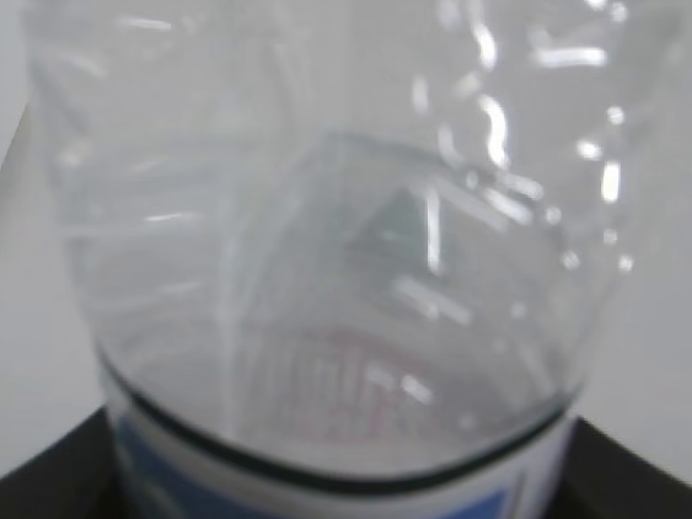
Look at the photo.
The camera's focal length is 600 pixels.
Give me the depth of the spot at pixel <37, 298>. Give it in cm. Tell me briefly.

It's 42.4 cm away.

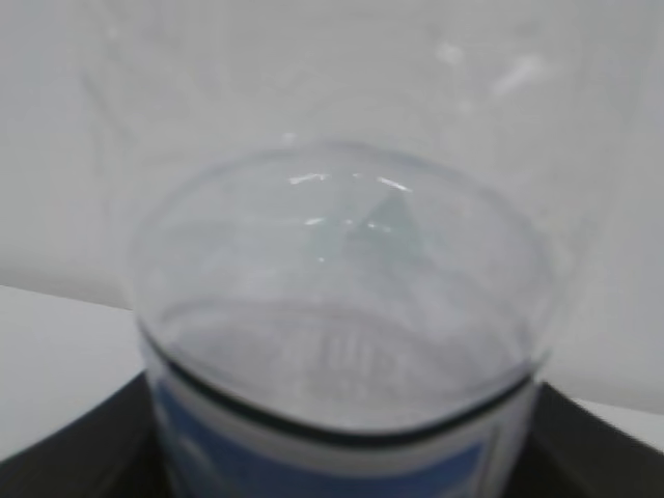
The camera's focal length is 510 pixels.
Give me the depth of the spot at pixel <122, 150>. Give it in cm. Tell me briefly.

It's 29.2 cm away.

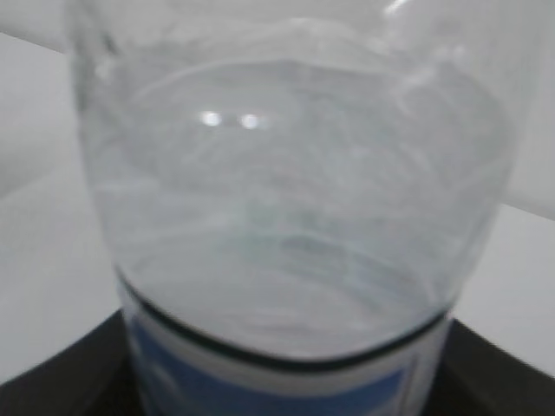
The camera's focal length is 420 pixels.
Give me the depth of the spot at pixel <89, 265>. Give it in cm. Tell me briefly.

It's 29.2 cm away.

